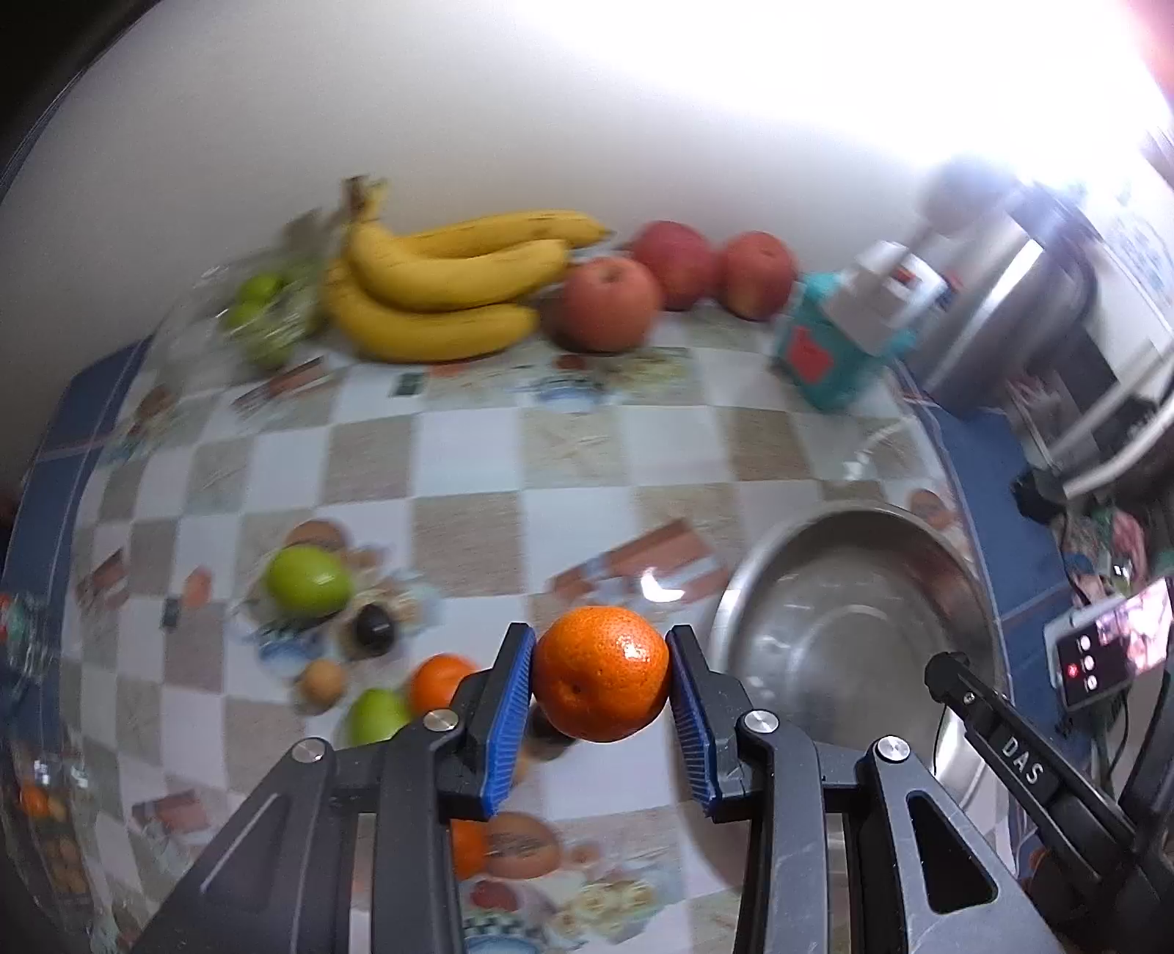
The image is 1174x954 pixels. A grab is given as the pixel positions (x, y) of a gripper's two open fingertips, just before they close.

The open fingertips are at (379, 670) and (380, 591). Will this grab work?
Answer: Yes

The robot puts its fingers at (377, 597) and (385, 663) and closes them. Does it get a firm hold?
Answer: Yes

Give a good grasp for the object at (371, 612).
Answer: [[362, 669], [396, 592]]

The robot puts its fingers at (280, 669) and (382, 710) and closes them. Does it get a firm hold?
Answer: Yes

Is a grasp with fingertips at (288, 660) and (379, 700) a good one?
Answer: Yes

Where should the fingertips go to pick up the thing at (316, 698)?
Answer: [[327, 724], [333, 644]]

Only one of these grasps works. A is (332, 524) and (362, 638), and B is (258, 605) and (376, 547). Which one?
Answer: B

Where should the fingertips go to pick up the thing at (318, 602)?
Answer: [[313, 542], [322, 638]]

